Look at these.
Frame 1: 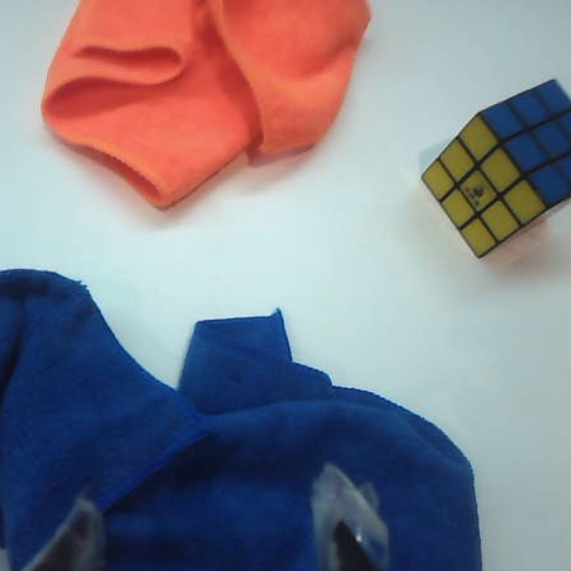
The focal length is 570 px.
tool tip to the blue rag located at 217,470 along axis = 0.100 metres.
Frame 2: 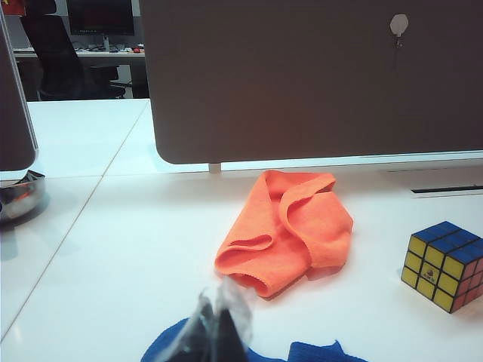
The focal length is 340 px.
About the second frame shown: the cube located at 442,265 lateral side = Right.
